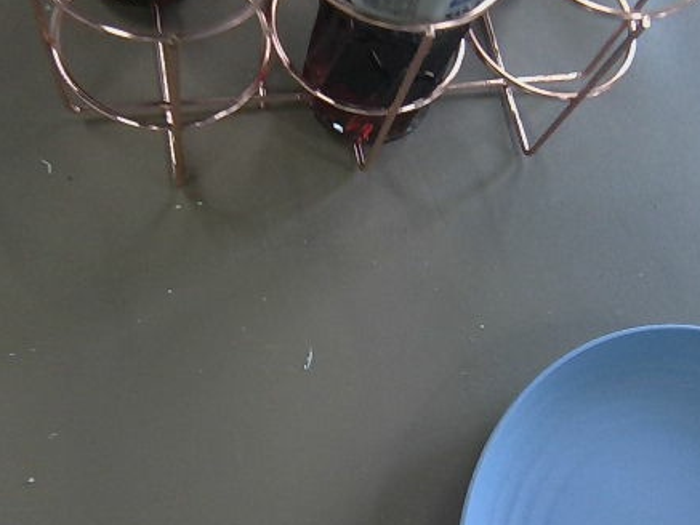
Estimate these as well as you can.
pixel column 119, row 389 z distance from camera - 12.2 inches
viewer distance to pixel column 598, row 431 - 13.2 inches
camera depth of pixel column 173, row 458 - 11.9 inches
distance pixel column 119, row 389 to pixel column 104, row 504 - 1.8 inches
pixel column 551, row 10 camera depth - 16.5 inches
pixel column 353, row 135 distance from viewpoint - 14.1 inches
